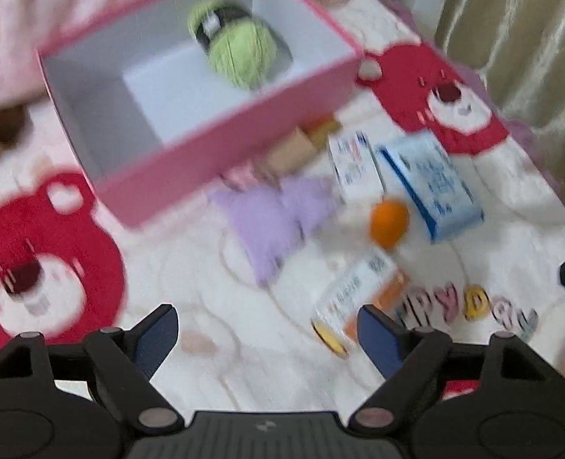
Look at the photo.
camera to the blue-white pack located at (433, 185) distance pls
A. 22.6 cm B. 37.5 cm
B
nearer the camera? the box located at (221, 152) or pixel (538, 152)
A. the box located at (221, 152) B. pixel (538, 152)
A
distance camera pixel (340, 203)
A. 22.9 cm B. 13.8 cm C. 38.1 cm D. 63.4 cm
C
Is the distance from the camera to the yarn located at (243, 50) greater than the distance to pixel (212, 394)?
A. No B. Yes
B
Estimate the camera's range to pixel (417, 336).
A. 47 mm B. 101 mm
B
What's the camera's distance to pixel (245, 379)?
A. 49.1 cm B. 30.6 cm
B
